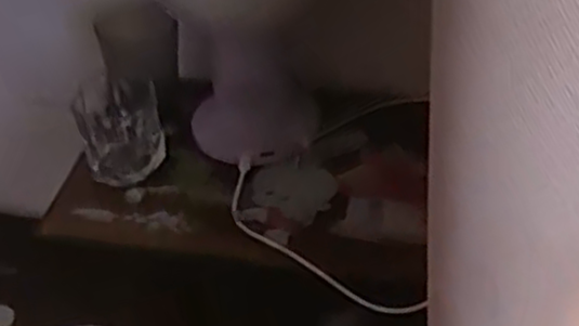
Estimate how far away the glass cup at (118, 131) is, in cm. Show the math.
Edges: (118, 78), (118, 187)
Real size: about 9.4 cm
Apparent size = 187 - 78 = 109 px
Focal length: about 840 px
Depth = focal length * real size / apparent size = 840 * 9.4 / 109 = 72.4 cm
